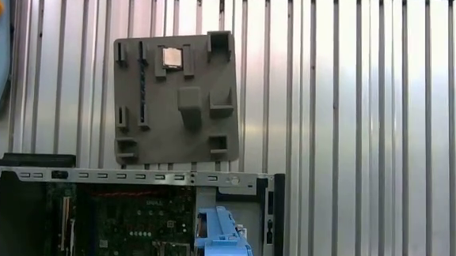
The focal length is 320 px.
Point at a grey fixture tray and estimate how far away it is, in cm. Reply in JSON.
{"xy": [188, 122], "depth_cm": 49.8}
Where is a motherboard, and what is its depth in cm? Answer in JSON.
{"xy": [118, 250], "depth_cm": 50.8}
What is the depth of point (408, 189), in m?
0.529
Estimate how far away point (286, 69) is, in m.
0.542
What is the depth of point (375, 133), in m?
0.534
